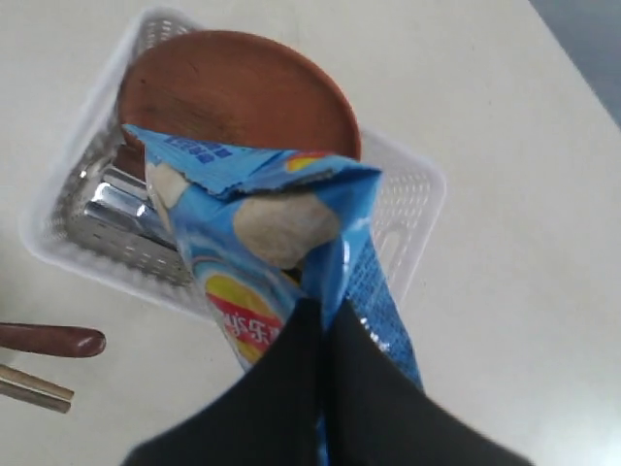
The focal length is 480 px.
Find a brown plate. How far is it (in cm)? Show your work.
Location: (220, 86)
Opposite edges: (127, 73), (347, 103)
Size in pixels = sqrt((347 - 127)^2 + (103 - 73)^2) = 222 px
Actual size: about 12.5 cm
Distance from the camera = focal length * actual size / size in pixels = 480 * 12.5 / 222 = 27.0 cm
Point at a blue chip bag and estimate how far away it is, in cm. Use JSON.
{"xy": [268, 225], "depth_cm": 12.5}
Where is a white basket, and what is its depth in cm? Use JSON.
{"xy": [408, 206], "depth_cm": 40.7}
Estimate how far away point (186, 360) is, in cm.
34.7
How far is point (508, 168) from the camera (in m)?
0.450
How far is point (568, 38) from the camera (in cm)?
47.0
